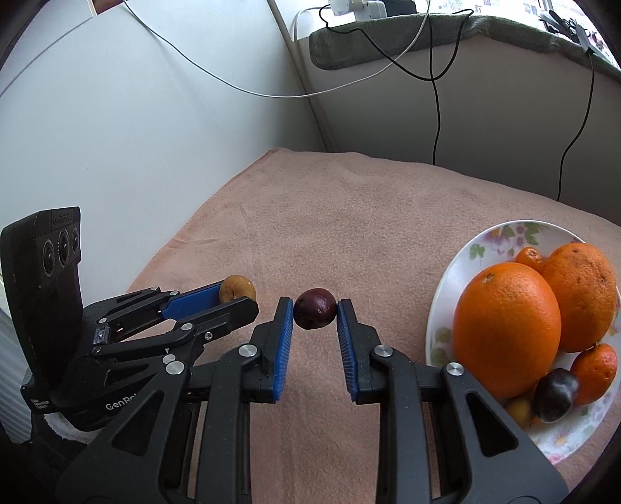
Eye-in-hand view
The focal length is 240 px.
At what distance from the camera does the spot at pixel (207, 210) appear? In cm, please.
34.4
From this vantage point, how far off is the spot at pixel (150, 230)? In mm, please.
290
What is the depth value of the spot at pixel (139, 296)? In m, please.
0.151
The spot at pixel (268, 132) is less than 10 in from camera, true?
no
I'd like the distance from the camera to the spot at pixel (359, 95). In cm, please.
36.9
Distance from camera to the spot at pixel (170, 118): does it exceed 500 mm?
no
